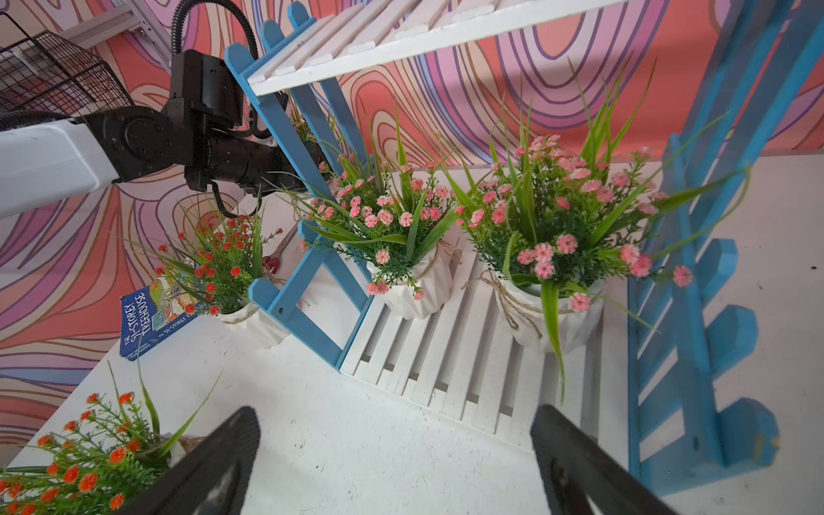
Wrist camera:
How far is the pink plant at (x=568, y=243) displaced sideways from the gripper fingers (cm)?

right: 10.1

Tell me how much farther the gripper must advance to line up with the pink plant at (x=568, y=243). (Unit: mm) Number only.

96

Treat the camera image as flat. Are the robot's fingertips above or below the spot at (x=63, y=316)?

below

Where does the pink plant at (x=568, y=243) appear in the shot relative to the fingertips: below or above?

above

